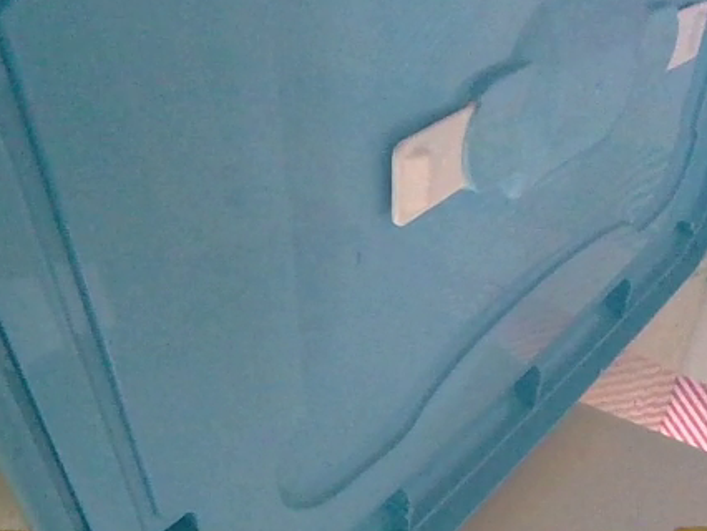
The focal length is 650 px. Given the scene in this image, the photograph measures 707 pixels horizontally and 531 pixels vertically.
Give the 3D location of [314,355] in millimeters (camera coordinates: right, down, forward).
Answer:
(-9, 20, 141)

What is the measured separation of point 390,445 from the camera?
0.599 ft

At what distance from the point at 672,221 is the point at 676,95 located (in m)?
0.083

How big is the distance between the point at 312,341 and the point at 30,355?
60 millimetres

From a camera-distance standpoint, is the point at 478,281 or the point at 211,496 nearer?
the point at 211,496

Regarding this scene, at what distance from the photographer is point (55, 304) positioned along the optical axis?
9.2 centimetres

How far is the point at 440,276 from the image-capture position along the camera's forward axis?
0.556 feet

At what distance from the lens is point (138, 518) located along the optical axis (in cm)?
11.9

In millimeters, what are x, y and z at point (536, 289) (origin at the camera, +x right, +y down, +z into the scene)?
(62, 8, 222)

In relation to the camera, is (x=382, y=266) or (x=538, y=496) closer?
(x=382, y=266)

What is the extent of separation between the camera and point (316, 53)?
4.41 inches

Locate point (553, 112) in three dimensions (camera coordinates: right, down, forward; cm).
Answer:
(5.5, -4.2, 18.3)

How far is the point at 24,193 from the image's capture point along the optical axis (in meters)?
0.084

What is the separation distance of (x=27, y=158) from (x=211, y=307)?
0.135ft

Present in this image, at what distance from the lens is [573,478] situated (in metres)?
0.242

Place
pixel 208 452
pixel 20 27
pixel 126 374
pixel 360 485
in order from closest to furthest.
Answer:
pixel 20 27 → pixel 126 374 → pixel 208 452 → pixel 360 485

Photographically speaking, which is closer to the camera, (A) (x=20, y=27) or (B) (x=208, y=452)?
(A) (x=20, y=27)

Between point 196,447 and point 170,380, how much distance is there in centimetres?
1.9

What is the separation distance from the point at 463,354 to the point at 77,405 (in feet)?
0.403

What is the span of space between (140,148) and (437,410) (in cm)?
13.2

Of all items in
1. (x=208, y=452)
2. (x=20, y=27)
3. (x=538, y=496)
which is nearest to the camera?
(x=20, y=27)

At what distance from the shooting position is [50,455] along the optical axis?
0.100m

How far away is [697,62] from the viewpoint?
0.258 metres
